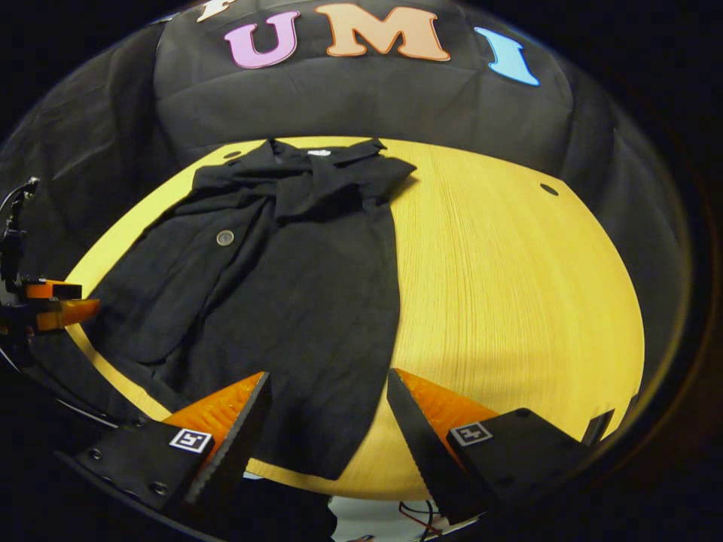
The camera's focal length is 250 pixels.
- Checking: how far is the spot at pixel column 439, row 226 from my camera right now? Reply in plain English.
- The camera sees the spot at pixel column 439, row 226 at a depth of 0.310 m.
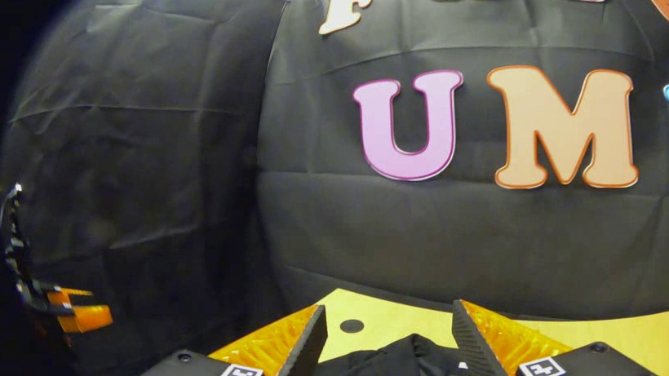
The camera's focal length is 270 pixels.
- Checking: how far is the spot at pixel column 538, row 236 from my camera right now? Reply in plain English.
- The camera sees the spot at pixel column 538, row 236 at a depth of 0.450 m.
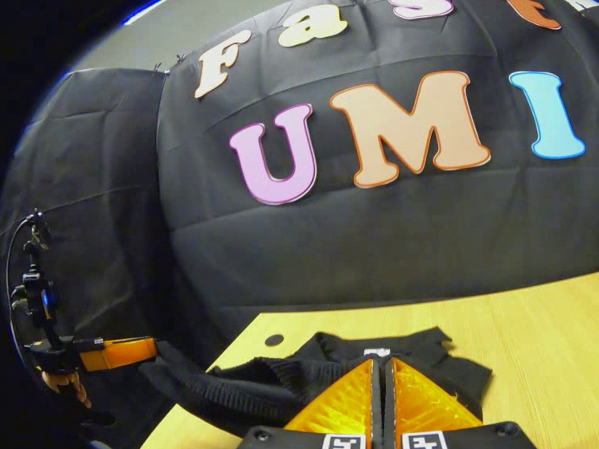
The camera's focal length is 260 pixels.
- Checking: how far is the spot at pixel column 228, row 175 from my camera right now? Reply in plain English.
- The camera sees the spot at pixel column 228, row 175 at a depth of 0.828 m.
